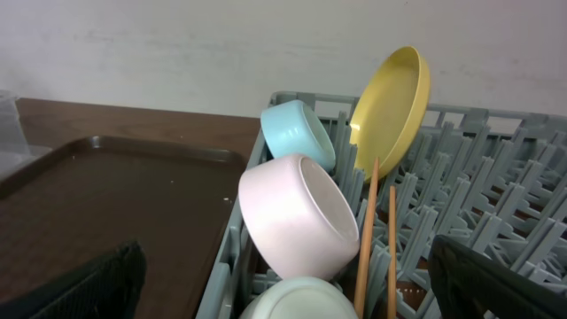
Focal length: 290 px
To line the gripper up with the brown tray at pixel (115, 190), it needs to move 8.7 inches to the left.
Looking down the gripper's axis, the fingertips are behind the light blue bowl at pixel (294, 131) by 9.1 inches.
The lateral correction needed for the light blue bowl is to the right.
The axial distance from the jaws to the brown tray is 10.0 inches.
